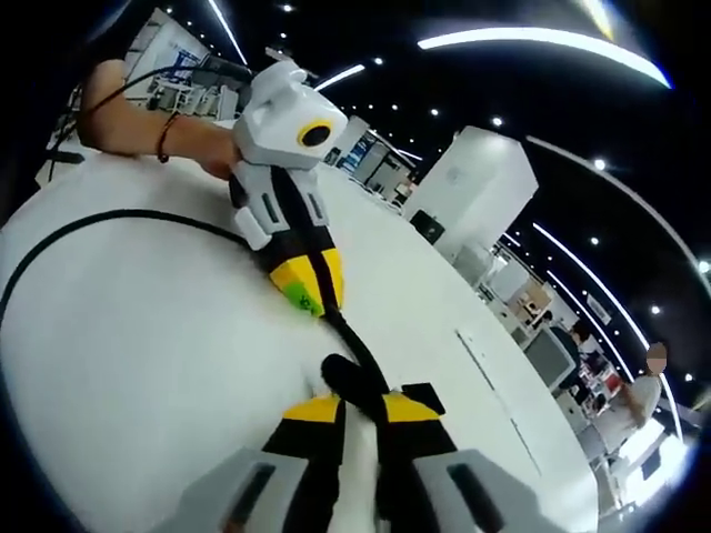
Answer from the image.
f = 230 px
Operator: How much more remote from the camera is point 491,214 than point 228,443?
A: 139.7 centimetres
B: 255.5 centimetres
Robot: B
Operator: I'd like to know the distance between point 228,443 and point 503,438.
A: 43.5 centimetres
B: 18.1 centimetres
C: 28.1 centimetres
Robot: C
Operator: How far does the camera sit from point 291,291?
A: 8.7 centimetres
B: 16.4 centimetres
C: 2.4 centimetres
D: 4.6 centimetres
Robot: B
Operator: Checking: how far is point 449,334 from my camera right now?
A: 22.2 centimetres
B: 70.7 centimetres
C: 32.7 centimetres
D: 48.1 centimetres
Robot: C
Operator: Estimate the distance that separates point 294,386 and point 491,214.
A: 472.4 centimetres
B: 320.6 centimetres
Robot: B
